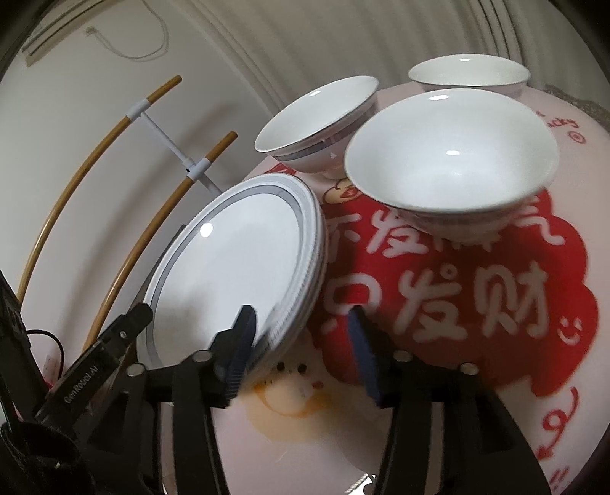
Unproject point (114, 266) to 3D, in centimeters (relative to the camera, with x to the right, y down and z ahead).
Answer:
(-108.1, 9.6, 103.6)

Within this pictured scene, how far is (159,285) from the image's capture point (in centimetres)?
22.5

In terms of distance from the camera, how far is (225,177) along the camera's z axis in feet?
4.855

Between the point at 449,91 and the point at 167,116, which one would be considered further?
the point at 167,116

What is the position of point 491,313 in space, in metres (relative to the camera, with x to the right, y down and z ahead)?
(0.095, 0.032, 0.086)

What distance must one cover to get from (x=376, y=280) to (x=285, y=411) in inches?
3.80

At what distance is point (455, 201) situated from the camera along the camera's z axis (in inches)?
4.78

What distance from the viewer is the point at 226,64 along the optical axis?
3.941 feet

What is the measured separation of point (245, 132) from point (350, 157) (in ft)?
5.298

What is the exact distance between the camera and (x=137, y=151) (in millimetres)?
1002

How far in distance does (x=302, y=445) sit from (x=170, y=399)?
8.0 centimetres

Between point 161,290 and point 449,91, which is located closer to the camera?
point 449,91

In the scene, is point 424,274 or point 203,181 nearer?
point 424,274

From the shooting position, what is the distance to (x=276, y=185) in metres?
0.189

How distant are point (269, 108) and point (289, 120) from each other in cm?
149.6

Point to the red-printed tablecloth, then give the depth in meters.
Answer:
[438,289], 0.111 meters

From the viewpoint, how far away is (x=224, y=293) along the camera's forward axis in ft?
0.626

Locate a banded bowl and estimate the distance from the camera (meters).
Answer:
(316, 118), 0.231 meters

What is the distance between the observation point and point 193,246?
0.784 feet
